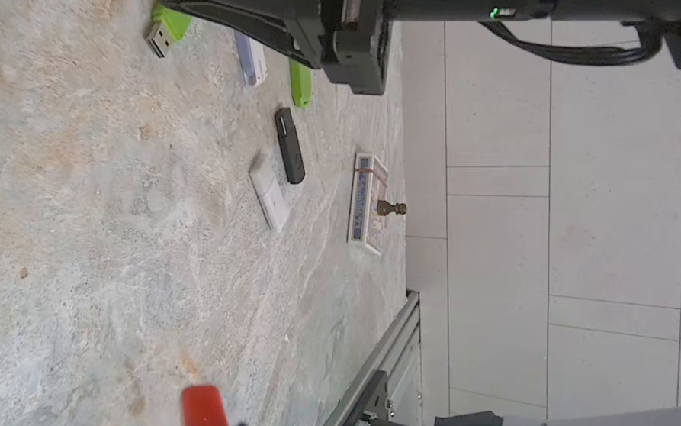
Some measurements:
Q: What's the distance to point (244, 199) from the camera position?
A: 318 millimeters
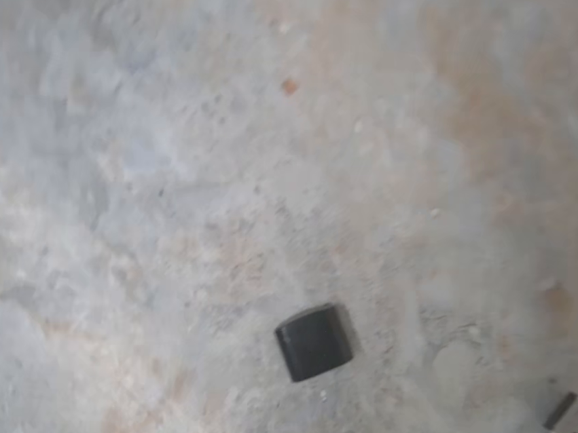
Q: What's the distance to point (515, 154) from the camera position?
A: 124 millimeters
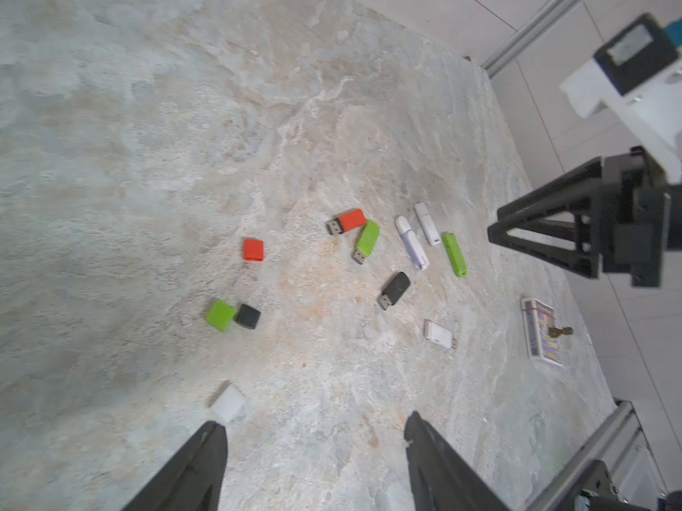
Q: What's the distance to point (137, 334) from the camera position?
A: 176 millimeters
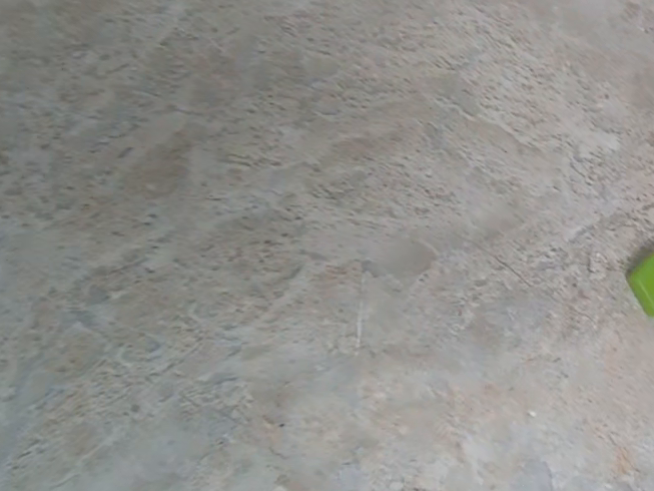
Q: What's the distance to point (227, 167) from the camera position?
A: 206 millimeters
